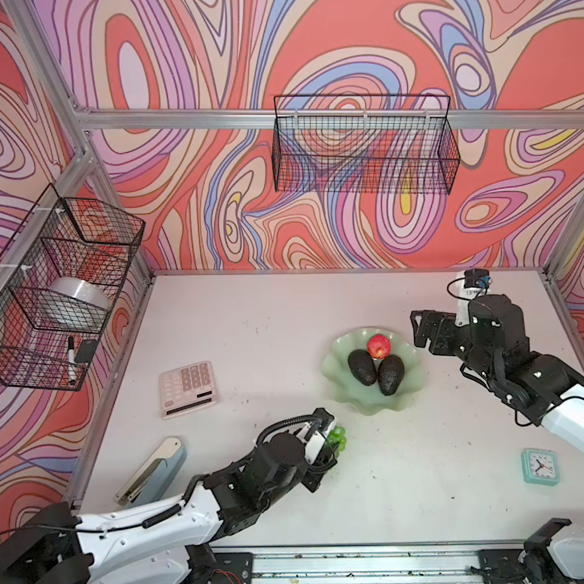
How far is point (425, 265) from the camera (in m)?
1.277
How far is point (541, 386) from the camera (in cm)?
52.9
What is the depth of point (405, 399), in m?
0.957
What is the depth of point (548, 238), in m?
1.217
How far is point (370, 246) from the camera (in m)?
1.228
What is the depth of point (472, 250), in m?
1.239
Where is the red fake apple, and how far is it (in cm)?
(379, 347), 98.3 cm
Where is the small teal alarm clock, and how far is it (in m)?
(540, 466), 0.857 m
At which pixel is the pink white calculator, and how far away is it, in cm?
(195, 388), 96.9 cm
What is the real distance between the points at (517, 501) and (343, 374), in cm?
44.1
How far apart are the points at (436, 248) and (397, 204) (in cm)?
19.7
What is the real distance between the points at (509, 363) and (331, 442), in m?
0.374
